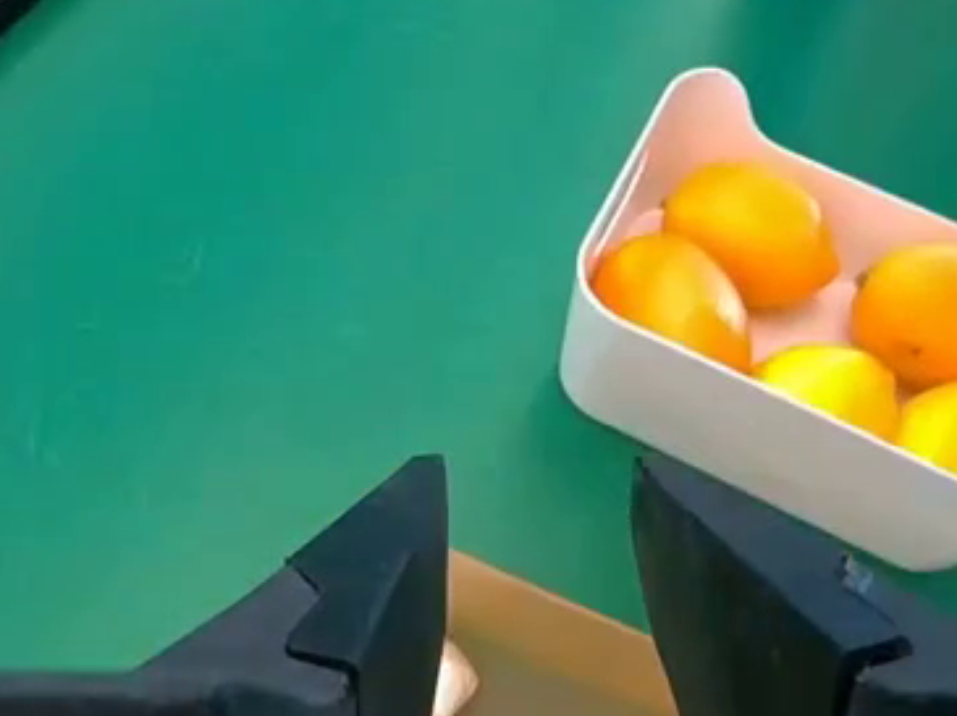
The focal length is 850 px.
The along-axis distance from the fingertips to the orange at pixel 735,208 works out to 253 millimeters.
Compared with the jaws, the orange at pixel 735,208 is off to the right.
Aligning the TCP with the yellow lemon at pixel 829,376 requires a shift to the right.
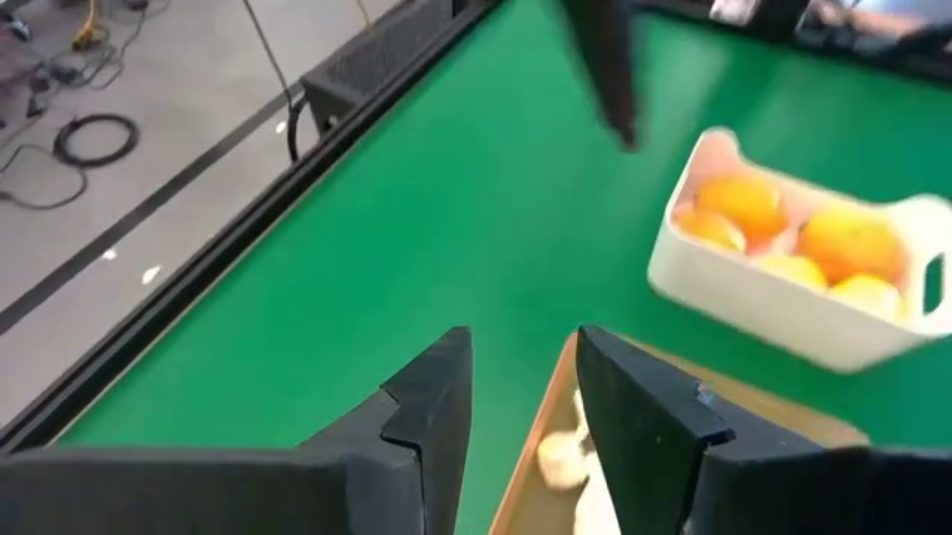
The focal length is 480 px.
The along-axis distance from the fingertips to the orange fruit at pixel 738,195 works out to 306 millimeters.
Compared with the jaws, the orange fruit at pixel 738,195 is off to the right.
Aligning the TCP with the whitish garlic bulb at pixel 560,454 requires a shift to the right.
